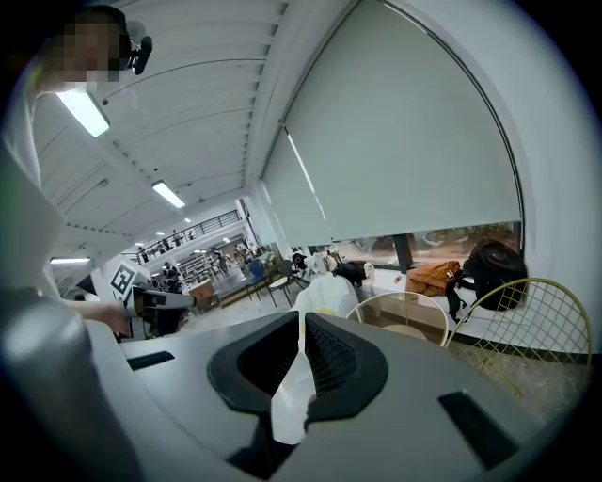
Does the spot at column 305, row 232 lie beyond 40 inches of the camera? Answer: yes
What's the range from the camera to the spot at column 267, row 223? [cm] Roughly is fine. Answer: Depth: 349 centimeters.
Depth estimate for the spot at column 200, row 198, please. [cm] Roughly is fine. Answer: The depth is 271 centimeters.
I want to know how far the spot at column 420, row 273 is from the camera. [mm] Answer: 844 millimeters or so.
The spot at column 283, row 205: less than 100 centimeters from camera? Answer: no
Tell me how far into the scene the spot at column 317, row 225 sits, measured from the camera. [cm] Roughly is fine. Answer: Maybe 196 centimeters.
